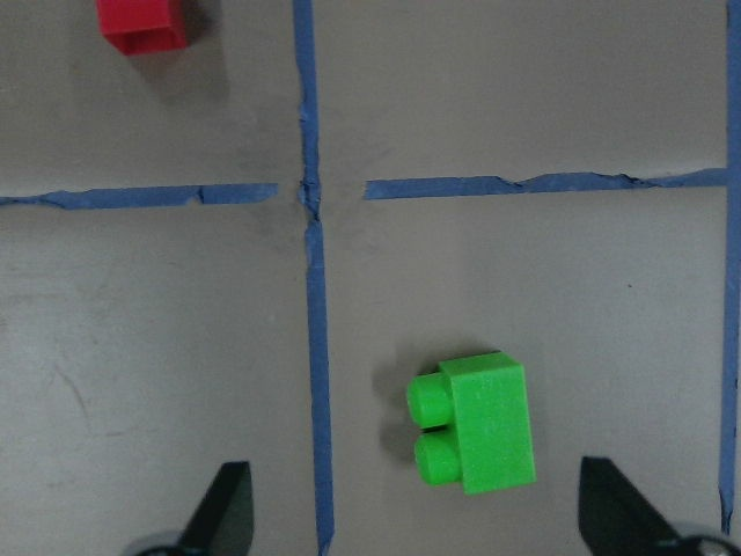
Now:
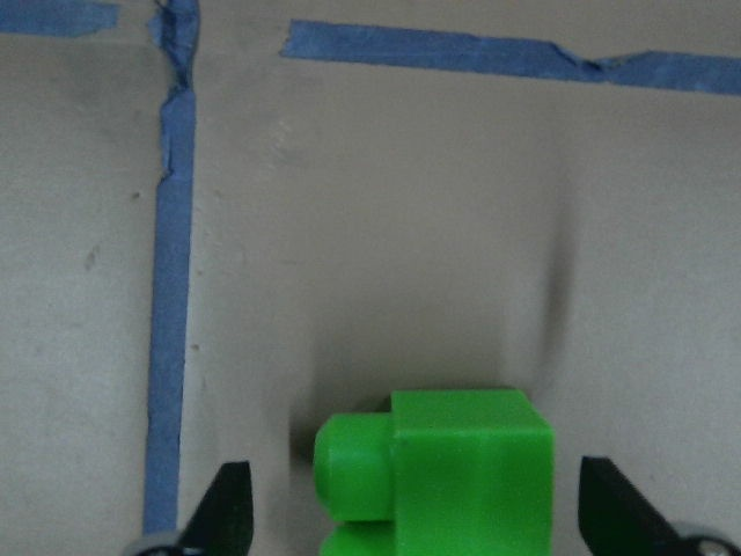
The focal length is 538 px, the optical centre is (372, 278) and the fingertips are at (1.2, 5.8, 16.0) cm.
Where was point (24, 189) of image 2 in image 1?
[233, 281]
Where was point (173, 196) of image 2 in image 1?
[314, 277]
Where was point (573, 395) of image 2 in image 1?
[529, 350]
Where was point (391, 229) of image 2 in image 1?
[428, 279]
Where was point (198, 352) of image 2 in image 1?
[335, 356]
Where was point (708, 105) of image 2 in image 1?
[577, 197]
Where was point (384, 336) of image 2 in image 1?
[431, 333]
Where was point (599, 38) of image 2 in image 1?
[519, 171]
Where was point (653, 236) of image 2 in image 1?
[558, 264]
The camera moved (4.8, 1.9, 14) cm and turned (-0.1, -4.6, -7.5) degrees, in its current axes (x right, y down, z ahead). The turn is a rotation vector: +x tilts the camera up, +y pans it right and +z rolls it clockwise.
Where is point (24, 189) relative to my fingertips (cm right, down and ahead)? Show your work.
Same point in image 1: (233, 281)
Lens distortion: small
Corrected for the turn = (233, 281) rotated by (0.1, 4.6, 7.5) degrees = (279, 265)
Disparity in x = 279 - 24 = 255 px
Pixels from centre = 279 - 372 = -93 px
Depth = (focal length · move right - pixels from centre · move ahead) / disparity = (538 · 4.8 - (-93) · 14) / 255 = (2582.4 - (-1302)) / 255 = 3884.4 / 255 = 15.2 cm
Right of the camera = (x - centre x) · depth / focal length = (24 - 372) · 15.2 / 538 = -9.8 cm
Down from the camera = (y - centre y) · depth / focal length = (189 - 278) · 15.2 / 538 = -2.5 cm
Offset = (right, down, depth) - fingertips = (-9.8, -2.5, 15.2) - (1.2, 5.8, 16.0) = (-11.0, -8.3, -0.8) cm
Is that point where the fingertips would close? no
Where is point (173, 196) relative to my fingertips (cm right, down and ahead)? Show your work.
Same point in image 1: (314, 277)
Lens distortion: small
Corrected for the turn = (314, 277) rotated by (0.1, 4.6, 7.5) degrees = (358, 271)
Disparity in x = 358 - 173 = 185 px
Pixels from centre = 358 - 372 = -14 px
Depth = (focal length · move right - pixels from centre · move ahead) / disparity = (538 · 4.8 - (-14) · 14) / 185 = (2582.4 - (-196)) / 185 = 2778.4 / 185 = 15.0 cm
Right of the camera = (x - centre x) · depth / focal length = (173 - 372) · 15.0 / 538 = -5.5 cm
Down from the camera = (y - centre y) · depth / focal length = (196 - 278) · 15.0 / 538 = -2.3 cm
Offset = (right, down, depth) - fingertips = (-5.5, -2.3, 15.0) - (1.2, 5.8, 16.0) = (-6.7, -8.1, -1.0) cm
Is that point where the fingertips would close? no
